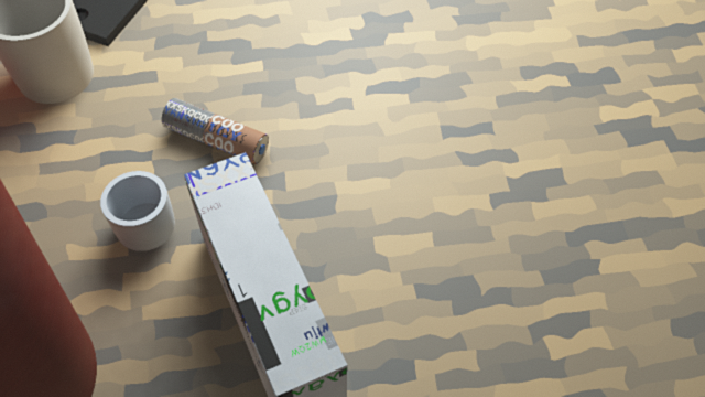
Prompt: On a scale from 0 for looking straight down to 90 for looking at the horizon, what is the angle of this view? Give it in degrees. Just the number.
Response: 33

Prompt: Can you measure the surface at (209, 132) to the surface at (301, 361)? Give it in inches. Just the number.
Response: 7.6

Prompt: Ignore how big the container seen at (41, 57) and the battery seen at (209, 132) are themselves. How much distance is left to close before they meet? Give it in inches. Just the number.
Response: 2.8

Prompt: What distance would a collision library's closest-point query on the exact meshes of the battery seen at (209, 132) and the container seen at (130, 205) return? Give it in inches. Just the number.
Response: 1.9

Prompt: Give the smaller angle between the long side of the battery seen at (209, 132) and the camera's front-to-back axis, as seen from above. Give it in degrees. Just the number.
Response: 65

